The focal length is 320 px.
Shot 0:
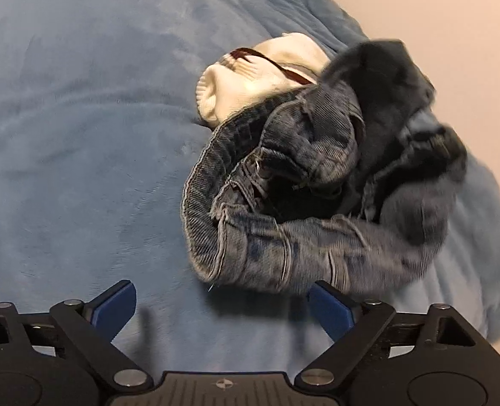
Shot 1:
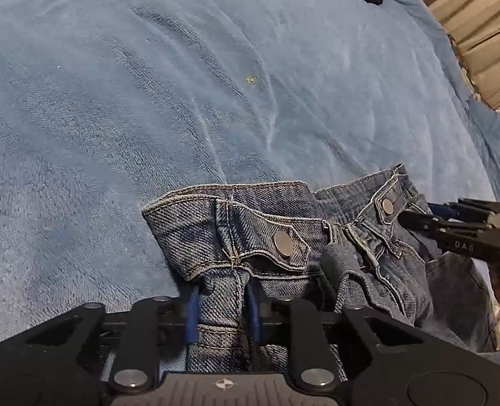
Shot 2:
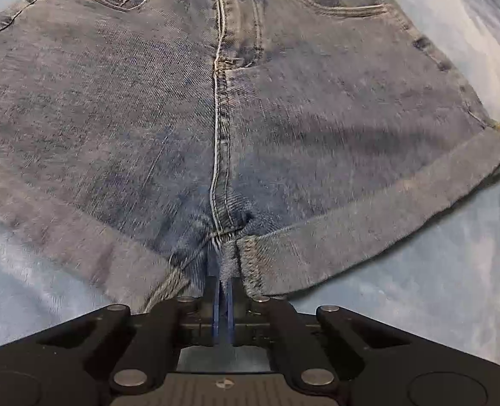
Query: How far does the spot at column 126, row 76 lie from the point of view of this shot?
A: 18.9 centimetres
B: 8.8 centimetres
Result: A
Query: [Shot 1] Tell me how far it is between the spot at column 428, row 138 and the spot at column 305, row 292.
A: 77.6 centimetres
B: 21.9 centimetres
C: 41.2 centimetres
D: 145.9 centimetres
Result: C
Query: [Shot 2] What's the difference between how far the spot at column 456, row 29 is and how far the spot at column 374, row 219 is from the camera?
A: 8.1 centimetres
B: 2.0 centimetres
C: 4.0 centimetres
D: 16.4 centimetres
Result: D
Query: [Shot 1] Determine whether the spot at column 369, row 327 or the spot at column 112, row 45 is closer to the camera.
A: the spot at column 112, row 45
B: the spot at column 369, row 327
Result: B
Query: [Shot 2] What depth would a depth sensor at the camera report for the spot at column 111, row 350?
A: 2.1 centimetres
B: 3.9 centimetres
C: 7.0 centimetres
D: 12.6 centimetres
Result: C
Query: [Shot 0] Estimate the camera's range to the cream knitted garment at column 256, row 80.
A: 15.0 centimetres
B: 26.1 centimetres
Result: B
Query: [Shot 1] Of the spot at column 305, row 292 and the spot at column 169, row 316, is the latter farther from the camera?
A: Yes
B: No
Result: B
